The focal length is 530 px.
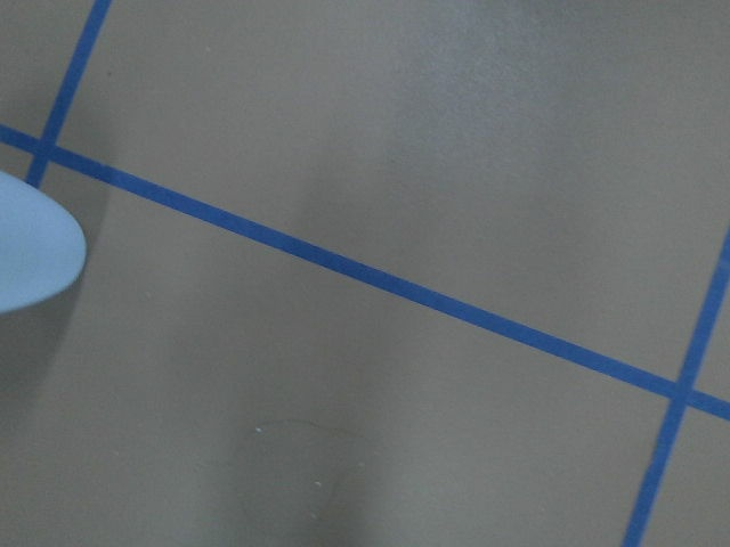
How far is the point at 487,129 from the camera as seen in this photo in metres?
0.318

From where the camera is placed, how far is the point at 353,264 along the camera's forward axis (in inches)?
12.50

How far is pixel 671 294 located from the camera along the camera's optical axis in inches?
12.30

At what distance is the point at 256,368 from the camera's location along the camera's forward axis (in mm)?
317

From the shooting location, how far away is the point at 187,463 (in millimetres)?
317

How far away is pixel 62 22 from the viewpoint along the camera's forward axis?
1.069 ft

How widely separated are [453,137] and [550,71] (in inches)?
2.80

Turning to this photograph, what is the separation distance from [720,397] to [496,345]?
5.32 inches

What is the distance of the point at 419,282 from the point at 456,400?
0.243ft

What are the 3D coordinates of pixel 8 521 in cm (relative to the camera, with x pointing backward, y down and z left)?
(-31.8, 15.2, 21.7)

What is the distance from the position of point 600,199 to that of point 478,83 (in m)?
0.101

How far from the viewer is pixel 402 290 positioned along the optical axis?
0.317 m

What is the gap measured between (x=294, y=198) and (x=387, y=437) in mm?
154

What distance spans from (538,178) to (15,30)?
1.105 ft

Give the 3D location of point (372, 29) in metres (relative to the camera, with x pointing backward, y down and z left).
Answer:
(-0.321, -0.149, -0.004)

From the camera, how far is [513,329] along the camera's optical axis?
314mm

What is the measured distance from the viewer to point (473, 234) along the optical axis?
31.6 cm

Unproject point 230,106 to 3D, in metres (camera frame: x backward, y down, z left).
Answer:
(-0.322, -0.101, 0.082)
